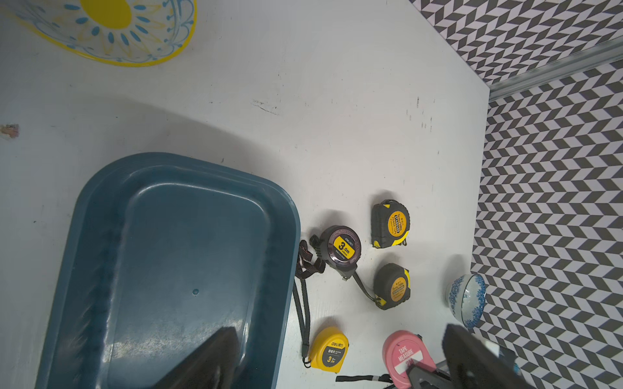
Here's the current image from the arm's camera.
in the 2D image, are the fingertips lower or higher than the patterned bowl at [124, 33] lower
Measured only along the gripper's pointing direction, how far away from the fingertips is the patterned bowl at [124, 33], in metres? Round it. approx. 0.18 metres
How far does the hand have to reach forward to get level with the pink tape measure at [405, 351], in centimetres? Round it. approx. 12 centimetres
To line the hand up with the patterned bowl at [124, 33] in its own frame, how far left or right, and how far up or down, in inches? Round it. 7 inches left; 5 inches up
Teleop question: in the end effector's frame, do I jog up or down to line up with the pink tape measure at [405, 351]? down
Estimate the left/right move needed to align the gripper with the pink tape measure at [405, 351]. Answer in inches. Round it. 4 inches right
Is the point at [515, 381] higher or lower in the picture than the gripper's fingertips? lower
